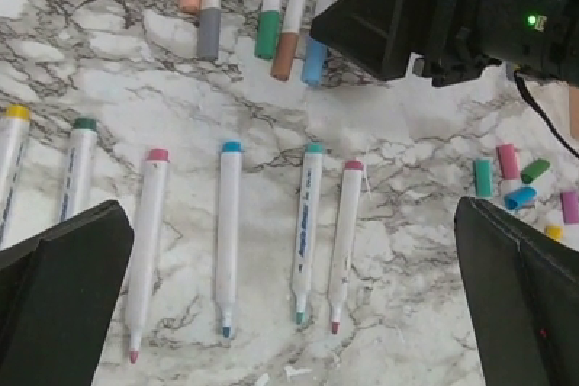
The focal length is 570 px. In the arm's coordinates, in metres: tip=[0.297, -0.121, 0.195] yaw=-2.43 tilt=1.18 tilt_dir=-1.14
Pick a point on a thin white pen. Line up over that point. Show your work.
Thin white pen: pixel (147, 228)
Spot straight below the gripper: (110, 240)
Offset right in the image ≈ 0.018 m
Offset up in the image ≈ 0.007 m
Image right, in the arm's axes = (cos(yaw), sin(yaw)) = (cos(-2.43), sin(-2.43)) = (-0.757, -0.653)
Image up, in the arm's axes = (-sin(yaw), cos(yaw)) = (0.653, -0.757)
Move = offset right × image right + offset up × image up = 0.018 × (-0.757, -0.653) + 0.007 × (0.653, -0.757) = (-0.009, -0.017) m
Target = tip + move = (0.297, -0.121) + (-0.009, -0.017) = (0.288, -0.138) m
Distance to move = √((-0.009)² + (-0.017)²) = 0.019 m
Lined up before moving (within 0.02 m)? 0.019 < 0.02, so yes
